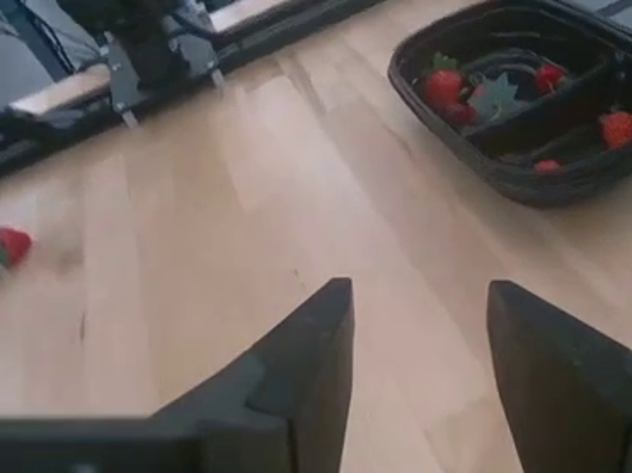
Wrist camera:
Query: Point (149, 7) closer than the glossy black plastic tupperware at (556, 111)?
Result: no
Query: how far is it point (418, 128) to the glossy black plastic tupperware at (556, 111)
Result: That's roughly 12.1 centimeters.
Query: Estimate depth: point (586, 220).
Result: 34.1 centimeters or so.
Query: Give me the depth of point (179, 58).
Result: Point (179, 58) sits about 63.9 centimeters away.
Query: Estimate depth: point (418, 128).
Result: Depth: 46.5 centimeters.
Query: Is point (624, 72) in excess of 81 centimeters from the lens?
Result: no
